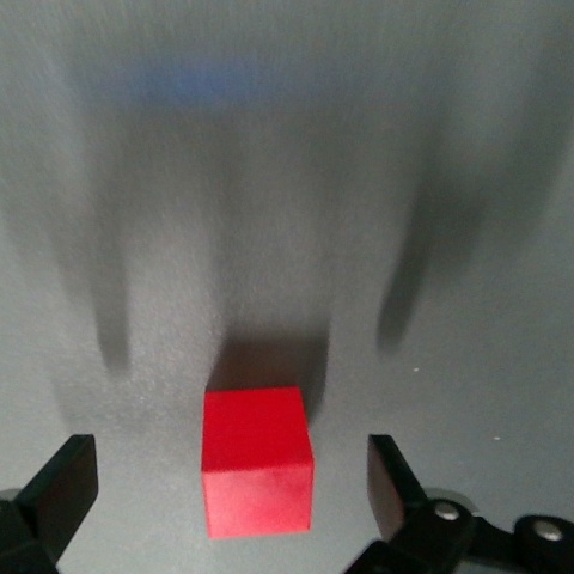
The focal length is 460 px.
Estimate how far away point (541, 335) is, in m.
0.157
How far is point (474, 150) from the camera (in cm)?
12.6
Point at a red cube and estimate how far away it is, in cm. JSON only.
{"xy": [256, 445], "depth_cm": 14.1}
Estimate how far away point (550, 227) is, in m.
0.138
